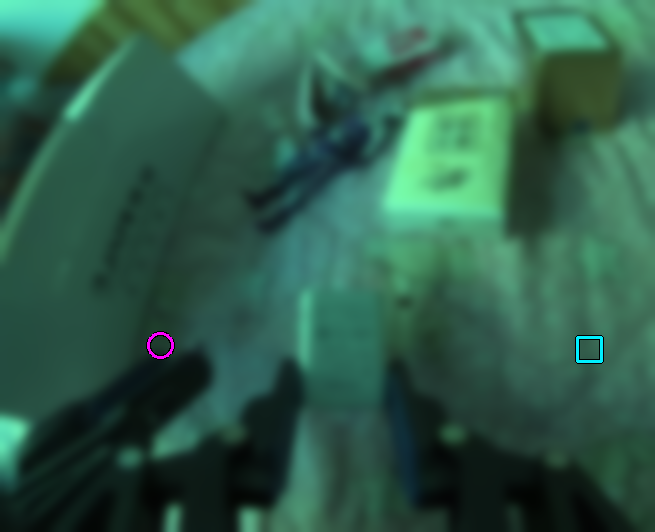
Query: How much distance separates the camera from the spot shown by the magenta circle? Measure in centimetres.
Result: 21.7
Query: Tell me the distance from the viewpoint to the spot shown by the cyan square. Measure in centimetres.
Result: 9.9
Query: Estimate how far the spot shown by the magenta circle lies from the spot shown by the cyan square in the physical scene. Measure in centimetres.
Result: 24.5
